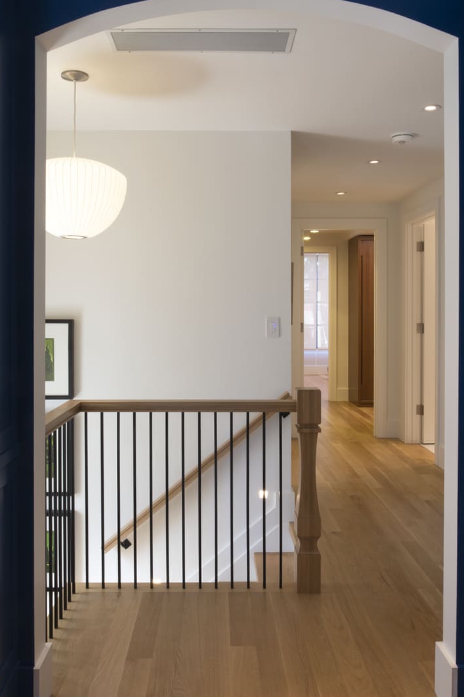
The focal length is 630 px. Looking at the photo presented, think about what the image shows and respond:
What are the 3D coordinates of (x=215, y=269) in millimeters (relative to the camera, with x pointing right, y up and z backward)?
(-111, 537, -4242)

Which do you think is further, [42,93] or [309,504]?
[309,504]

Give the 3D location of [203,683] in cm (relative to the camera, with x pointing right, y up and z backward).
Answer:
(-10, -117, -228)

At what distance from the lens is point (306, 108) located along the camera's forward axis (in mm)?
3652

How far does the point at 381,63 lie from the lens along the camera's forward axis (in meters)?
2.96

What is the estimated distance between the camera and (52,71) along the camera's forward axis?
308 cm

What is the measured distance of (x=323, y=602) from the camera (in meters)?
2.93

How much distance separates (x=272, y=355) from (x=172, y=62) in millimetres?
2024

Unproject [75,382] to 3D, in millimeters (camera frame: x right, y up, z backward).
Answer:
(-1059, -228, -4302)

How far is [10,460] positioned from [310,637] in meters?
1.44

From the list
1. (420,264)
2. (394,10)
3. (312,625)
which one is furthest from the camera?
(420,264)

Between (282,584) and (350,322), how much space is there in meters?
6.30

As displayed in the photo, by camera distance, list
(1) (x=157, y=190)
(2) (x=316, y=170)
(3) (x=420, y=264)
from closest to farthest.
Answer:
(1) (x=157, y=190)
(2) (x=316, y=170)
(3) (x=420, y=264)

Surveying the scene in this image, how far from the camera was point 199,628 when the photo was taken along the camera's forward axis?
2659 mm

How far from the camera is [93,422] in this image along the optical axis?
4.31 m

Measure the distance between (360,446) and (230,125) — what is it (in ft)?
12.1

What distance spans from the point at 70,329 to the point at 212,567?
1868mm

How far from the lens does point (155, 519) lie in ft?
14.3

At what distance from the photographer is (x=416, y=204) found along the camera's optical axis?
616 centimetres

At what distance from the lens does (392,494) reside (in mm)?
4821

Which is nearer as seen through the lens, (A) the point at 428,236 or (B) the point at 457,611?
(B) the point at 457,611

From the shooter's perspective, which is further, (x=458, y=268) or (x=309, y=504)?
(x=309, y=504)

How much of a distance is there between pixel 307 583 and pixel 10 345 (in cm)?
183
